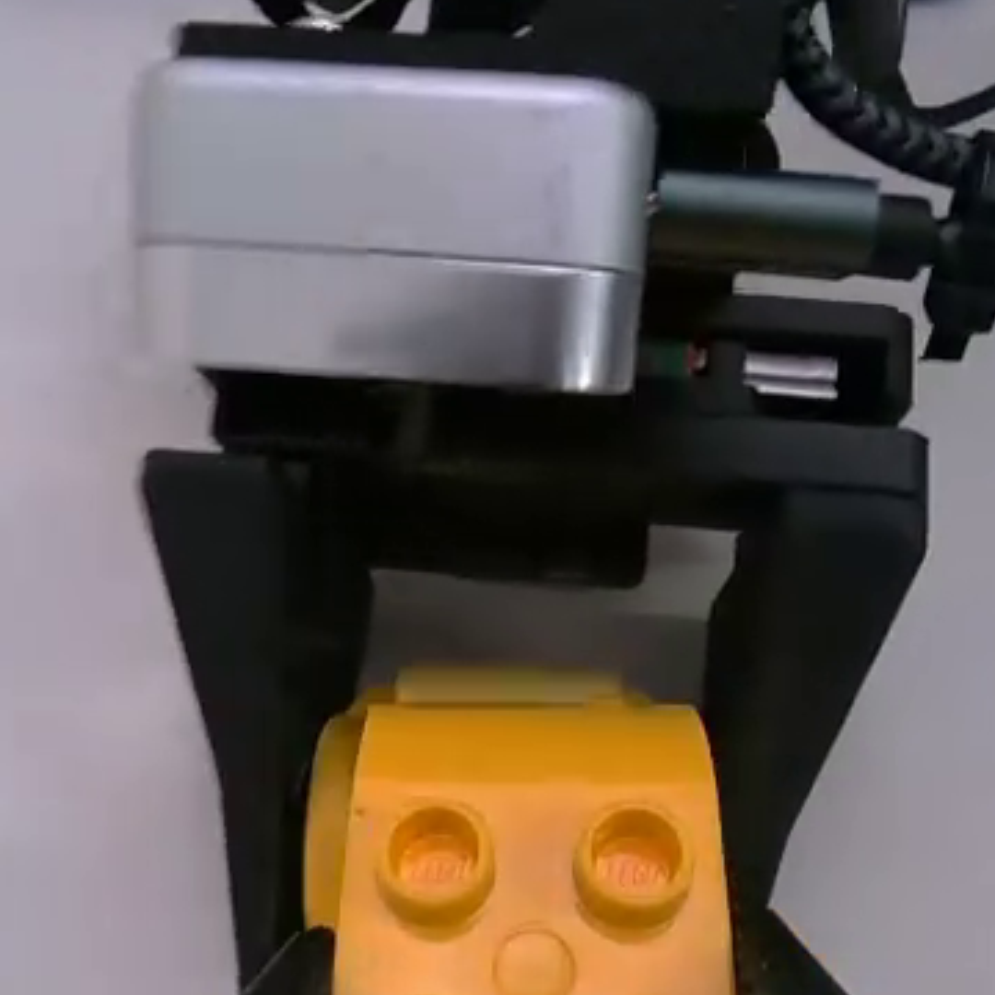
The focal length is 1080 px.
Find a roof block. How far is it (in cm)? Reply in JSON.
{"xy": [534, 858], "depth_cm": 9.0}
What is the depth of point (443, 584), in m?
0.21
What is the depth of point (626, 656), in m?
0.20
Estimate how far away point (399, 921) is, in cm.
8.7
